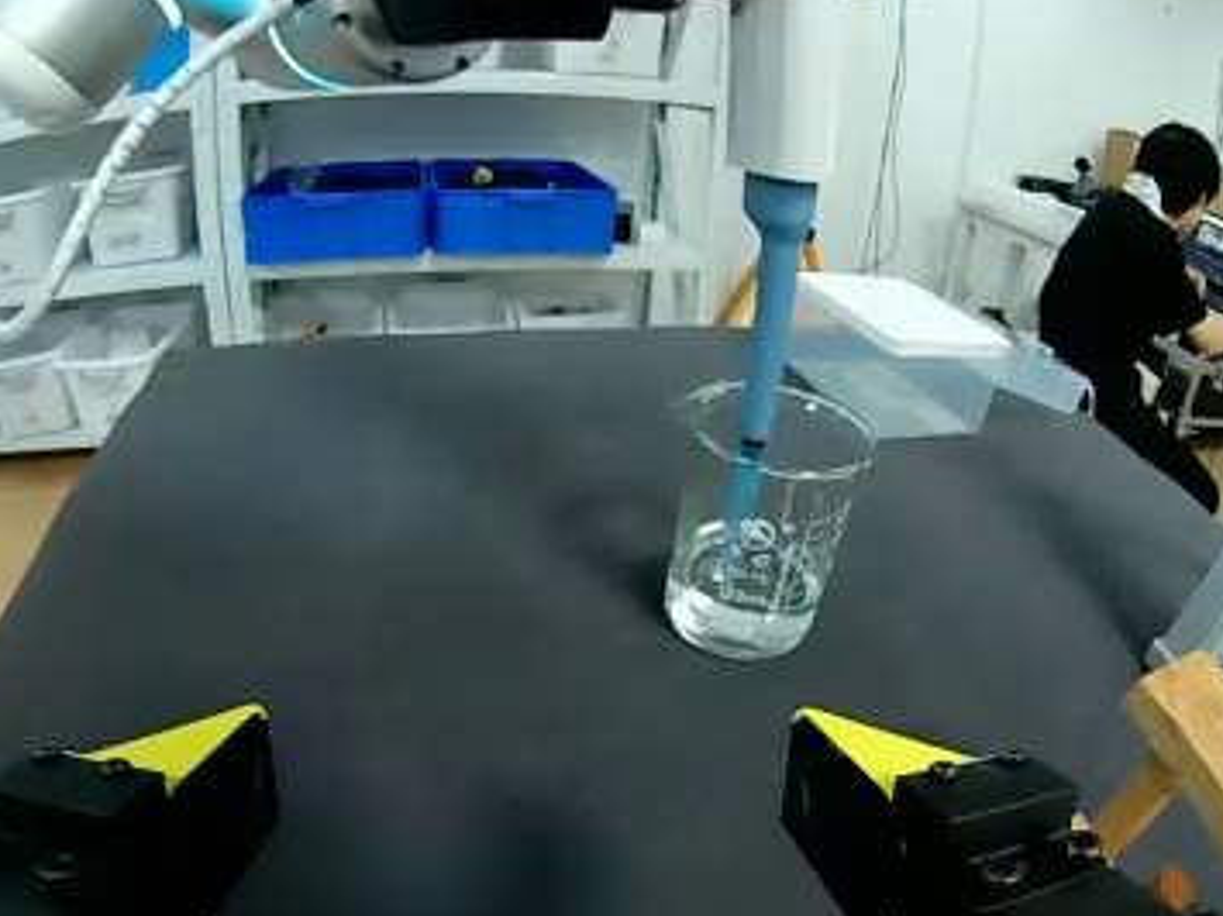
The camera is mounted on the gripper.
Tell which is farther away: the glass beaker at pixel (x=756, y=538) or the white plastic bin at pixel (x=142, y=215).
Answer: The white plastic bin.
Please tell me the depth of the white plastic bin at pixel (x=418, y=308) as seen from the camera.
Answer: 189.7 centimeters.
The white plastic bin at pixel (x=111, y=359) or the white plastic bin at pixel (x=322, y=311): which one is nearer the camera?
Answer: The white plastic bin at pixel (x=111, y=359).
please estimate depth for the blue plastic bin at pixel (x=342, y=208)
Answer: 146.9 centimeters.
